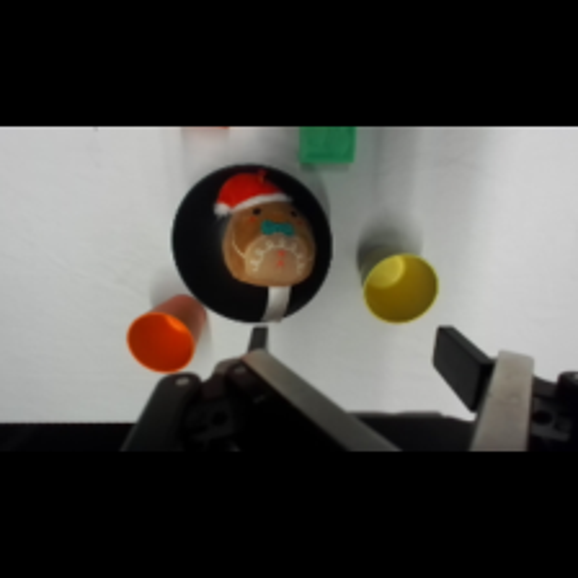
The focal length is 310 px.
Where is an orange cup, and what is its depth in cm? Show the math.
Location: (166, 339)
Opposite edges: (150, 313), (192, 355)
Size in the image = sqrt((192 - 150)^2 + (355 - 313)^2) = 59 px
Actual size: about 7.7 cm
Distance = focal length * actual size / size in the image = 310 * 7.7 / 59 = 40.5 cm
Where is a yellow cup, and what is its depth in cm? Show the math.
Location: (401, 287)
Opposite edges: (365, 290), (437, 290)
Size in the image = 437 - 365 = 72 px
Actual size: about 8.8 cm
Distance = focal length * actual size / size in the image = 310 * 8.8 / 72 = 37.9 cm
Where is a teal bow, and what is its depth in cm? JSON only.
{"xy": [267, 228], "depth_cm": 31.9}
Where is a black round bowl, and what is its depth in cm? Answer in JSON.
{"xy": [197, 233], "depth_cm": 36.3}
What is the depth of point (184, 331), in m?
0.44
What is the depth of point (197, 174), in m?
0.37
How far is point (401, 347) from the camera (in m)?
0.44
